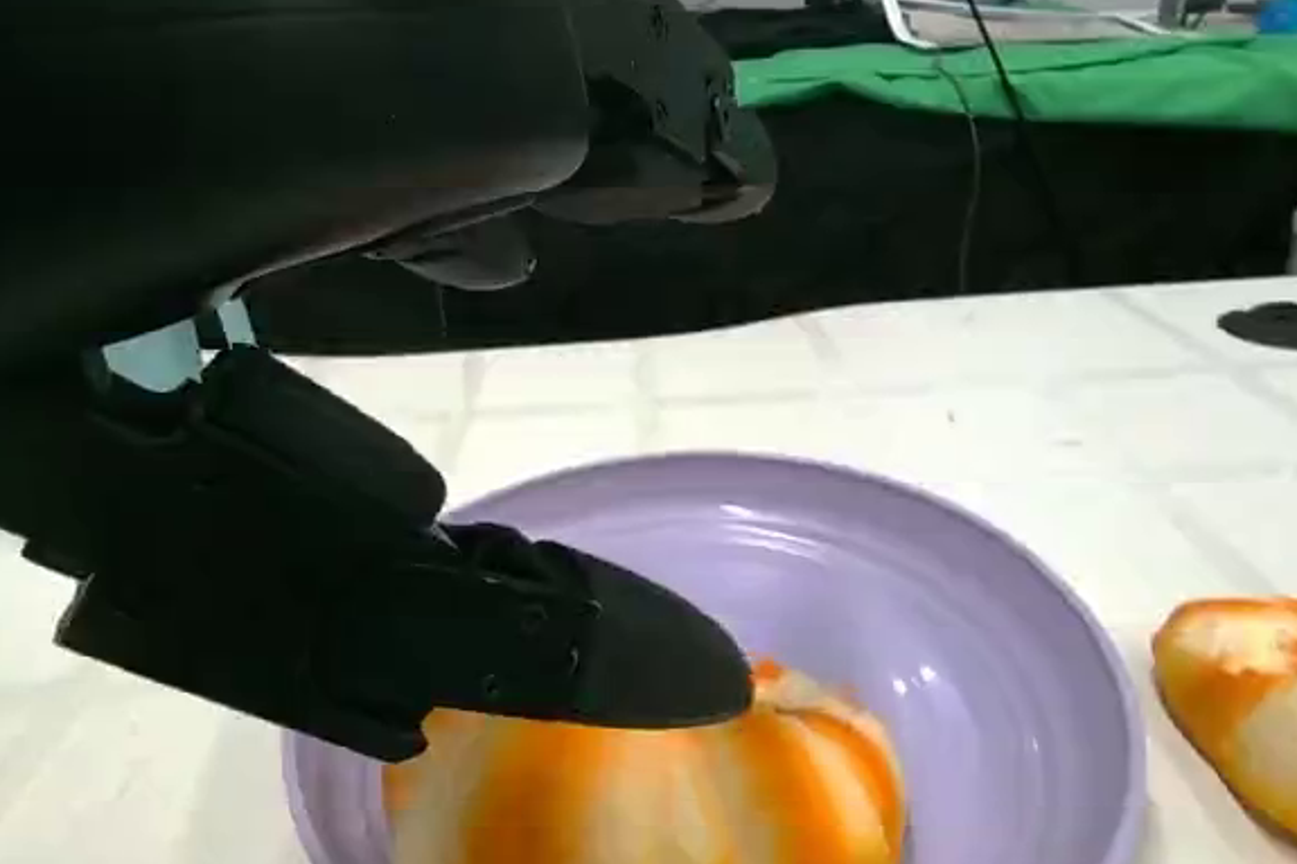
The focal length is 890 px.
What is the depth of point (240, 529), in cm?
8.9
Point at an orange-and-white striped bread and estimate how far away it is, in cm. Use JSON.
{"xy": [662, 835], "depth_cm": 14.4}
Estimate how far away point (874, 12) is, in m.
1.081
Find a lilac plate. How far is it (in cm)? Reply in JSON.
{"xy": [955, 610], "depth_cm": 24.6}
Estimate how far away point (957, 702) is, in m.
0.224
